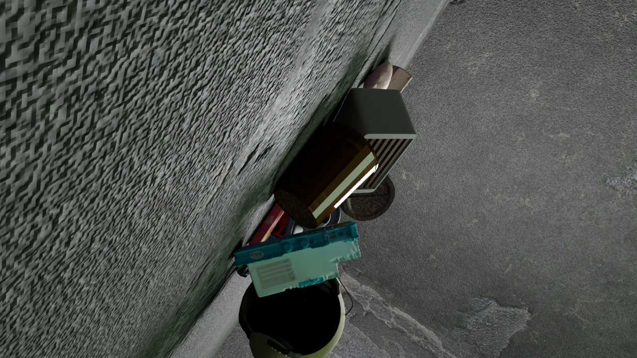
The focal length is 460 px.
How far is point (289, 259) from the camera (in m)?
0.83
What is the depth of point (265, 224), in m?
0.95
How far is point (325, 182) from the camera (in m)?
0.78
